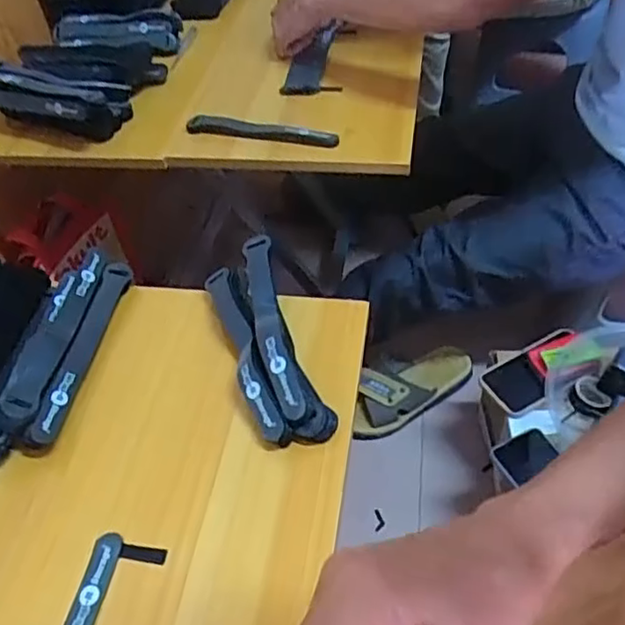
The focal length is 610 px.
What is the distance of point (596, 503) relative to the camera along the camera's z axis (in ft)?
0.844

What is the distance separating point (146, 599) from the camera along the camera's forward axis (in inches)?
15.69

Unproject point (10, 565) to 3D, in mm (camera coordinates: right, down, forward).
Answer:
(-217, 182, 431)

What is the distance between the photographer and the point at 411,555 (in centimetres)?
22.8

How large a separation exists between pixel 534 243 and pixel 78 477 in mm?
667

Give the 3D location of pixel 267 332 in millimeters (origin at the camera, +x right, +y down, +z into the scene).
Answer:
(-35, 16, 478)

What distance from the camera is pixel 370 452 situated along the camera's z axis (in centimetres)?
100.4

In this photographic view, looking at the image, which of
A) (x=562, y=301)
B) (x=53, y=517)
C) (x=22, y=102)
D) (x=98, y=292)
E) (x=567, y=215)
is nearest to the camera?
(x=53, y=517)

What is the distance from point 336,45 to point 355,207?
441 mm

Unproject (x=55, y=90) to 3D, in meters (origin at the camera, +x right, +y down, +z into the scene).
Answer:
(-0.322, -0.278, 0.753)

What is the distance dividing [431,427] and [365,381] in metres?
0.139

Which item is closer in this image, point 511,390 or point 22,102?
point 22,102

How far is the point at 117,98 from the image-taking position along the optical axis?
2.585ft

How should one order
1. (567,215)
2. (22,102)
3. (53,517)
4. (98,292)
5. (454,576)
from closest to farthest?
(454,576) → (53,517) → (98,292) → (22,102) → (567,215)

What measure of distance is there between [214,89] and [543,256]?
612 mm

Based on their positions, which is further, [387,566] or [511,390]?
[511,390]

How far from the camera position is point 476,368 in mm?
1088

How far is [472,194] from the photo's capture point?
1.237 meters

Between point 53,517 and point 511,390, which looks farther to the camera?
point 511,390

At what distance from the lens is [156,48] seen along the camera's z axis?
2.937 feet

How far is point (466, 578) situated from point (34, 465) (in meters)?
0.378

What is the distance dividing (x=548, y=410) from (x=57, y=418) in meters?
0.634

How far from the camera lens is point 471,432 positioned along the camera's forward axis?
1.026 meters
